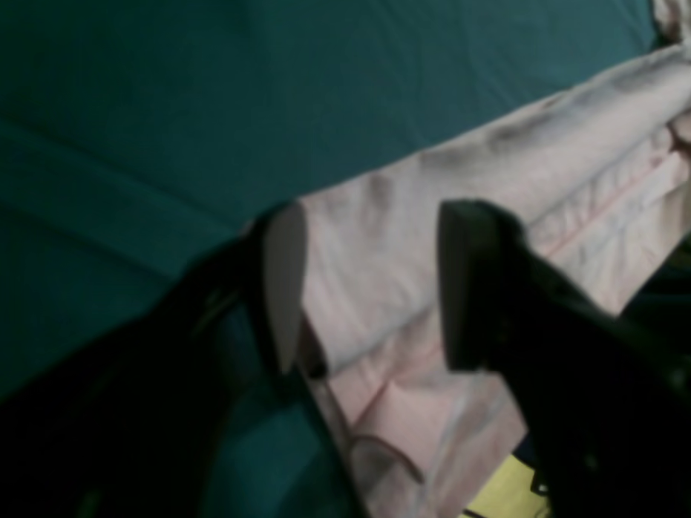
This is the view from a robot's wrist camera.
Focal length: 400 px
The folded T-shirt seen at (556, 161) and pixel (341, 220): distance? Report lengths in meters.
around 0.20 m

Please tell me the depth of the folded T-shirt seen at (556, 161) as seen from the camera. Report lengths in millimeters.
around 284 mm

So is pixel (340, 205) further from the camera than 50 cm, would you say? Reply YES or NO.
NO

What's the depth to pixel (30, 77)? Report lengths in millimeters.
around 136 mm

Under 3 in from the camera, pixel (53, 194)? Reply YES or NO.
NO

